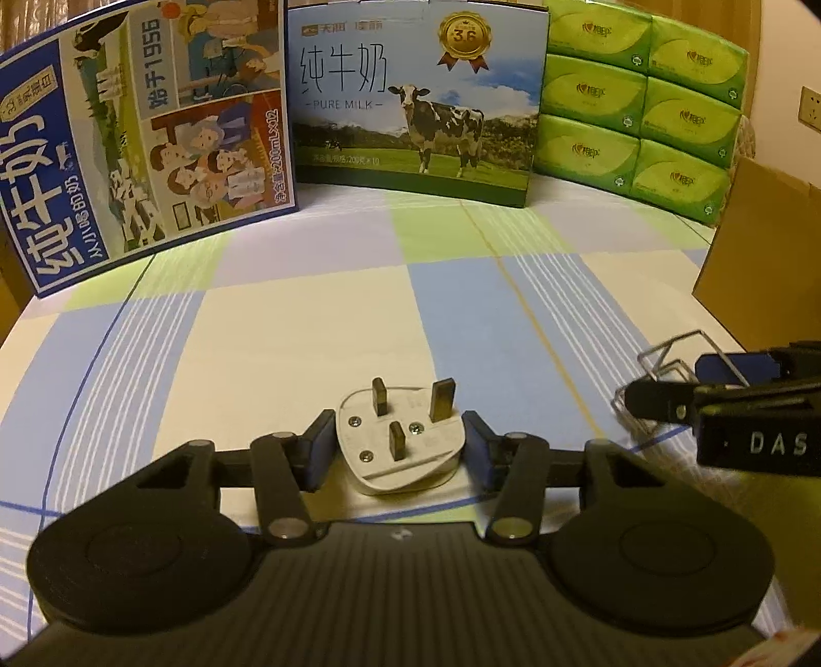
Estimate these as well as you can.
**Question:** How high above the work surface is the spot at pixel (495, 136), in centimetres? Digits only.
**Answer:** 7.0

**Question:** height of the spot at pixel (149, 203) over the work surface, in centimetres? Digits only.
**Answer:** 4.9

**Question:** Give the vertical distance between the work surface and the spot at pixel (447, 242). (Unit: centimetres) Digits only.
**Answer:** 0.0

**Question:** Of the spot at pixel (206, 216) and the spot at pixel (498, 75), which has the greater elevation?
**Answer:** spot at pixel (498, 75)

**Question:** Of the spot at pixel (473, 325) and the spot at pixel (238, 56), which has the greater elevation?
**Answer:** spot at pixel (238, 56)

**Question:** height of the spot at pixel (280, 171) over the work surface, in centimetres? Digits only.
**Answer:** 4.3

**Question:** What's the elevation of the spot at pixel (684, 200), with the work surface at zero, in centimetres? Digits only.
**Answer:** 2.8

